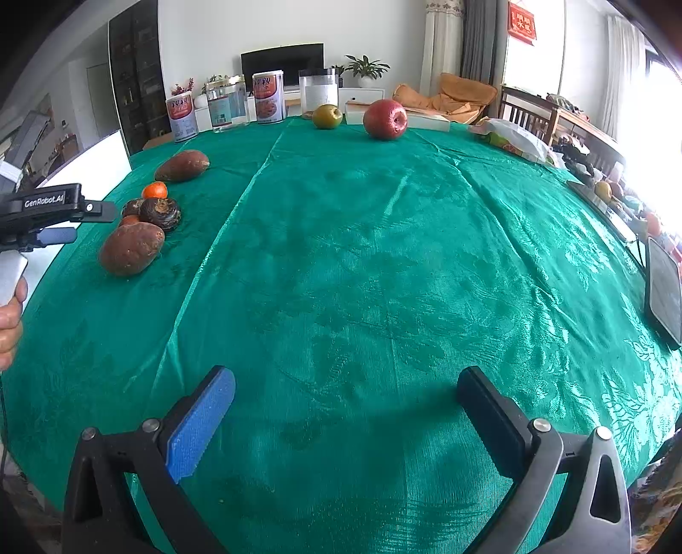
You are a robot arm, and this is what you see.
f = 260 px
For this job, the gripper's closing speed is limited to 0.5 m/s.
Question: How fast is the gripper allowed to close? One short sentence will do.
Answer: The gripper may close at up to 0.5 m/s.

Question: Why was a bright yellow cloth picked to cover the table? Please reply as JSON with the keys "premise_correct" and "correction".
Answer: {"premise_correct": false, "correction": "The cloth covering the table is green, not yellow."}

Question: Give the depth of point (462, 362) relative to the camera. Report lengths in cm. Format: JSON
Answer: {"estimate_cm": 11.7}

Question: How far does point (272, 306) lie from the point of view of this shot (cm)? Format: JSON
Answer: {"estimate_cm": 13.9}

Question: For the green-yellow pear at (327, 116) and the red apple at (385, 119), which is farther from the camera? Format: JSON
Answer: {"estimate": "green-yellow pear"}

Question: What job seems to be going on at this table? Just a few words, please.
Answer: Sorting or picking up produce

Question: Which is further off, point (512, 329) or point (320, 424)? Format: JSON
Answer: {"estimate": "point (512, 329)"}

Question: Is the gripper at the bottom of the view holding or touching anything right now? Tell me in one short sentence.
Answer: No, its jaws are open and nothing is between them.

